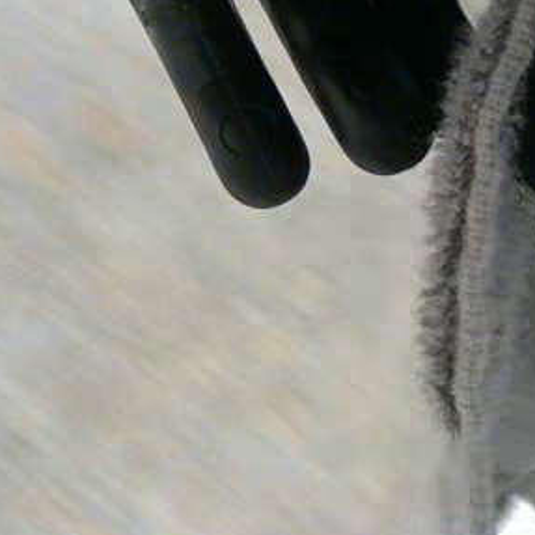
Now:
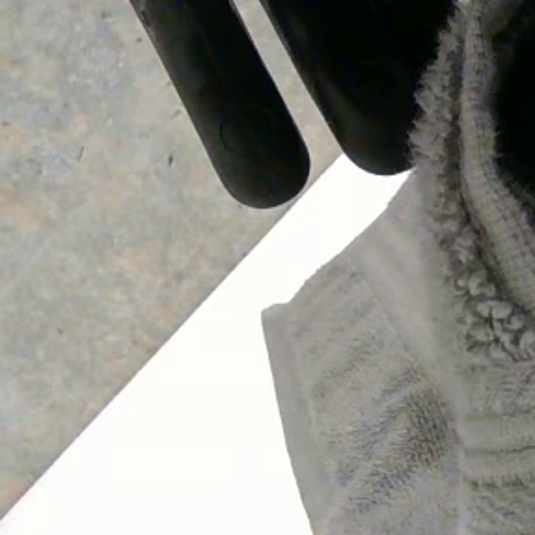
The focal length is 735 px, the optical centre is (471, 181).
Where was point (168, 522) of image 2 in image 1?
out of view
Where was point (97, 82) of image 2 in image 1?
[357, 299]
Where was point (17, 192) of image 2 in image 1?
[278, 404]
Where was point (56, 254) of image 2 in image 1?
[306, 466]
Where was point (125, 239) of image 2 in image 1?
[369, 453]
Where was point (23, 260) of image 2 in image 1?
[277, 470]
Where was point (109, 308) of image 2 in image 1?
[348, 524]
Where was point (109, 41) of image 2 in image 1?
[370, 260]
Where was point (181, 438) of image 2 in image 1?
out of view
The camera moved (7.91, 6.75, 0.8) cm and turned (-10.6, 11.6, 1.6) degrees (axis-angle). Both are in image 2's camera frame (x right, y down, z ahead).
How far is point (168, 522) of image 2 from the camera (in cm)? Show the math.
In image 1: out of view, so can't triangulate
Estimated depth ≈ 41.2 cm
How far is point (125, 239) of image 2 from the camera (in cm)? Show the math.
In image 1: (369, 453)
Lens distortion: small
Corrected for the turn = (369, 453) rotated by (10.6, -11.6, -1.6) degrees = (226, 320)
Parallax in x = 226 - 125 = 101 px
Pixels from centre = 226 - 471 = -245 px
Depth = (focal length · move right - pixels from centre · move ahead) / parallax = (735 · 7.91 - (-245) · 0.8) / 101 = (5813.85 - (-196)) / 101 = 6009.85 / 101 = 59.5 cm
